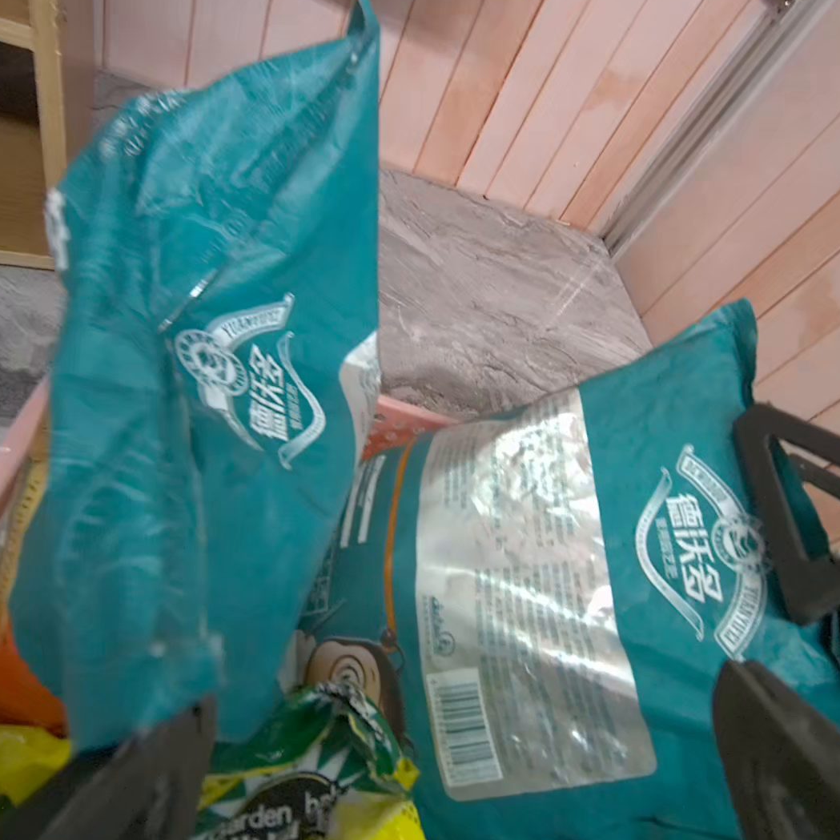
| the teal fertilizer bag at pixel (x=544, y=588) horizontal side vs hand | right |
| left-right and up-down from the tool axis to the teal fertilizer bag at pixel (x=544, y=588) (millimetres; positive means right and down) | 32, 81 |
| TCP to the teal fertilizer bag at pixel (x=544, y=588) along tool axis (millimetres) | 96 |
